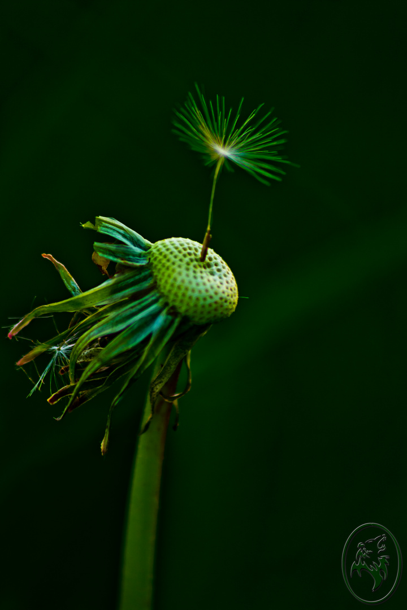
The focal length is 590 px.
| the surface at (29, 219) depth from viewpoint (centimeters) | 9.0 |
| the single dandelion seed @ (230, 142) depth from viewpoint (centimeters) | 6.0 |
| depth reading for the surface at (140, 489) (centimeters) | 6.4 |
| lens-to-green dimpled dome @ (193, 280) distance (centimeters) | 5.3 |
